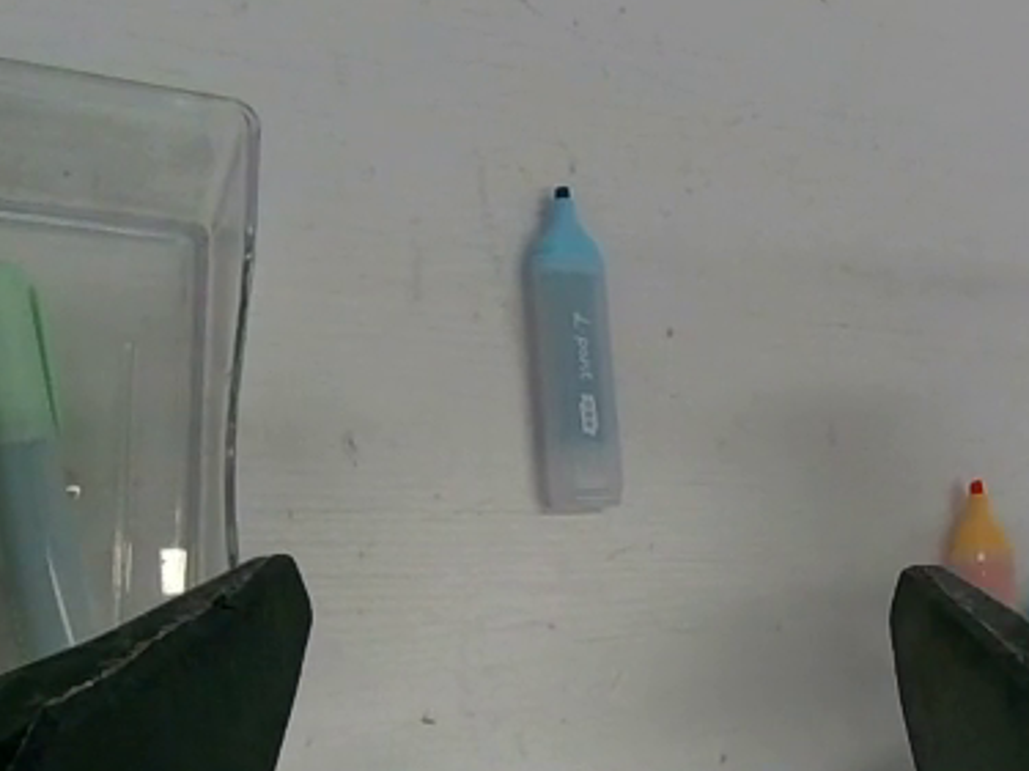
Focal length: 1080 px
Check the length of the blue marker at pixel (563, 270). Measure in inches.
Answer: 4.1 in.
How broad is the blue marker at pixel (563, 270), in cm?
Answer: 2.3 cm.
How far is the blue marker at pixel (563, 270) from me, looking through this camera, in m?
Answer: 0.332 m.
